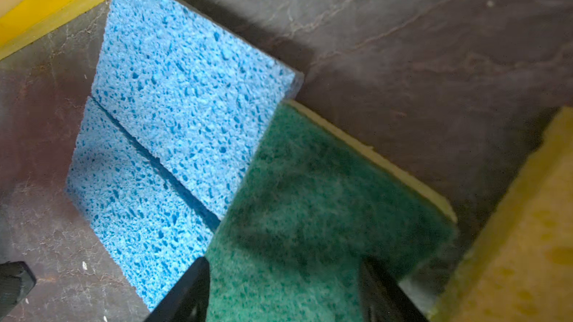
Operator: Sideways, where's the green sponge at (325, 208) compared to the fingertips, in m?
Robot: right 0.017 meters
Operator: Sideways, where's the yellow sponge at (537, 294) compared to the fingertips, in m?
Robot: right 0.071 meters
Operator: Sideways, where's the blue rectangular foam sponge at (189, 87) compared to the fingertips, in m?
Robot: left 0.042 meters
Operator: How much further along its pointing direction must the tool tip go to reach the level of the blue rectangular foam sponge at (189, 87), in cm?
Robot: 5.3 centimeters
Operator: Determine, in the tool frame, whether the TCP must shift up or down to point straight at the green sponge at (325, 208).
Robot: up
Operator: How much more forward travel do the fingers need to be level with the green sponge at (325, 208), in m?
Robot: 0.006 meters
